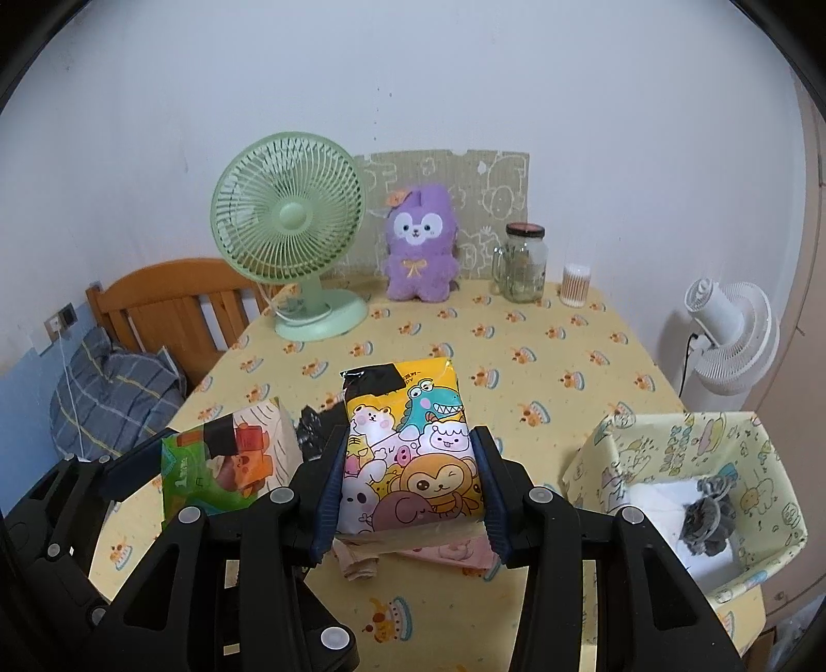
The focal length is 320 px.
Looking at the purple plush toy, how wide is it?
Answer:
12.2 cm
between the purple plush toy and the yellow cartoon-animal tissue pack at [411, 491] which is further from camera
Answer:
The purple plush toy
